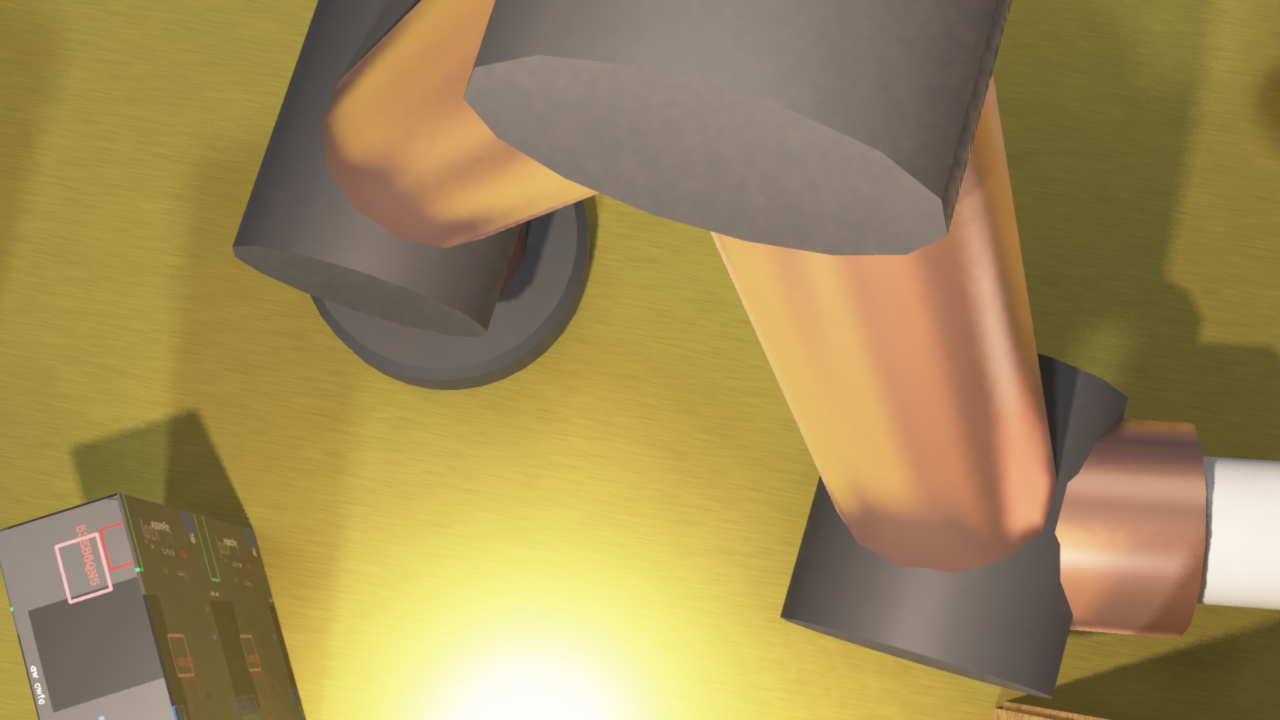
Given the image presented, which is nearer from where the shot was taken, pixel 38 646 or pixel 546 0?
pixel 546 0

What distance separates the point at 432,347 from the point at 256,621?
4.86 inches

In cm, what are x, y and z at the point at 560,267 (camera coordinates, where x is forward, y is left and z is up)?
(65.0, 3.1, 3.6)

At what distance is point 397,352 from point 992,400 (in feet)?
0.993

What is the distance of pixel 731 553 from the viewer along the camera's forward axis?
26.20 inches

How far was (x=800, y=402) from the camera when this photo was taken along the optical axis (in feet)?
1.339

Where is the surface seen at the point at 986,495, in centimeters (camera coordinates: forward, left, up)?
(43.8, -9.2, -3.6)

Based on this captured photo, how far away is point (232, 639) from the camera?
22.74 inches

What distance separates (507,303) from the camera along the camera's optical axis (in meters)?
0.647

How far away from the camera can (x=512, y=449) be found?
673 millimetres

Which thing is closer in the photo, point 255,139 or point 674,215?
point 674,215

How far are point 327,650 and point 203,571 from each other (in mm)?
105

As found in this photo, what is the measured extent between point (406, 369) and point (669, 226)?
0.127 meters

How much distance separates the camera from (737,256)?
13.75 inches

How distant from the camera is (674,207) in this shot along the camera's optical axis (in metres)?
0.319

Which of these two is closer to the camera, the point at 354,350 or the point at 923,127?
the point at 923,127

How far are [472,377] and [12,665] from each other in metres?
0.218

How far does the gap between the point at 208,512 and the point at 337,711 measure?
9.6 cm

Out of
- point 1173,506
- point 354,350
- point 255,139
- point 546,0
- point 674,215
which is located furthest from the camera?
point 255,139

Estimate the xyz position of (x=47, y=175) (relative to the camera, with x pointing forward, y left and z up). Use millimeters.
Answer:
(693, 249, 77)

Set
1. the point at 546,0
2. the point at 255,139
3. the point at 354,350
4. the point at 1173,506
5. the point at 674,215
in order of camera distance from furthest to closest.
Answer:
the point at 255,139 > the point at 354,350 > the point at 1173,506 > the point at 674,215 > the point at 546,0

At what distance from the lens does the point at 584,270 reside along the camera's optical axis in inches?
25.97

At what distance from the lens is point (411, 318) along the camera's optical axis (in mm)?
563
